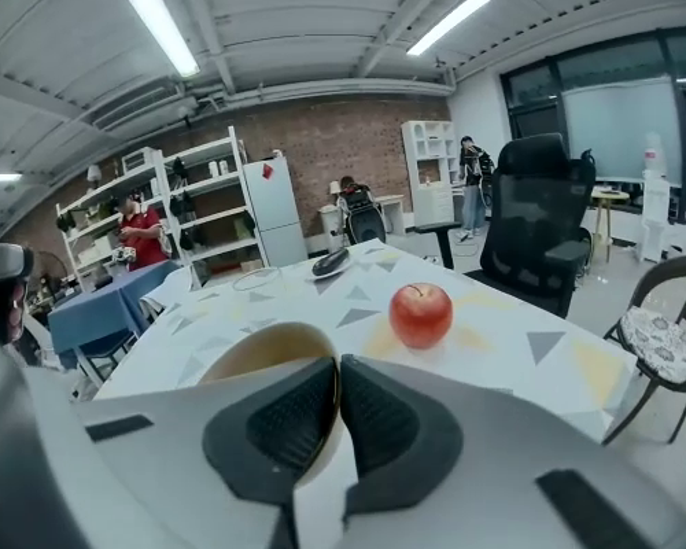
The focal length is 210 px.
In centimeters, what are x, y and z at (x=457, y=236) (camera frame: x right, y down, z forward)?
(174.6, -55.1, 290.7)

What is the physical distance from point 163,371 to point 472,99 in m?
4.719

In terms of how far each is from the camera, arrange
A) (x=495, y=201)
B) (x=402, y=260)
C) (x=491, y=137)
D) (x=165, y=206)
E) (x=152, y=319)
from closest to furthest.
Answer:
(x=402, y=260) → (x=495, y=201) → (x=152, y=319) → (x=165, y=206) → (x=491, y=137)

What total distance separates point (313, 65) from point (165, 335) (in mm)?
3547

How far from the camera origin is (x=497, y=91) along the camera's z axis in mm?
2135

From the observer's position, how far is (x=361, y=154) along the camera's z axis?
3028 mm

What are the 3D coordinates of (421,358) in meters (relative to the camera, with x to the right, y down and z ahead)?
(0.095, 0.103, 0.237)

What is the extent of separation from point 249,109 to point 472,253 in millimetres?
3691

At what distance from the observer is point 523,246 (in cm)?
75.4

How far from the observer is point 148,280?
1.000m

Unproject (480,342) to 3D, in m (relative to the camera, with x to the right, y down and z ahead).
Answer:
(0.173, 0.088, 0.232)

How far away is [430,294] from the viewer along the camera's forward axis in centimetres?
23.5

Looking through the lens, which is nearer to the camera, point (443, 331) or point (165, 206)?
point (443, 331)

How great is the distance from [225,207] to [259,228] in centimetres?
80.0

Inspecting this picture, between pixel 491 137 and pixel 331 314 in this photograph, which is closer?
pixel 331 314

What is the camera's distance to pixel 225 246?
2479 millimetres

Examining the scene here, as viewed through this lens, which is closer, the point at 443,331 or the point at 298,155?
the point at 443,331

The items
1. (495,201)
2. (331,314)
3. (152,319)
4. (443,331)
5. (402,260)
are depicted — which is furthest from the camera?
(152,319)

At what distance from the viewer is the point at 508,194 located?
77.6 cm

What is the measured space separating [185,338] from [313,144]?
10.564 ft

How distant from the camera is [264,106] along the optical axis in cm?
239.1

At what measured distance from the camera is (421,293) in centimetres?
24.0

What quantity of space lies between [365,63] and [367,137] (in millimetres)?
1146
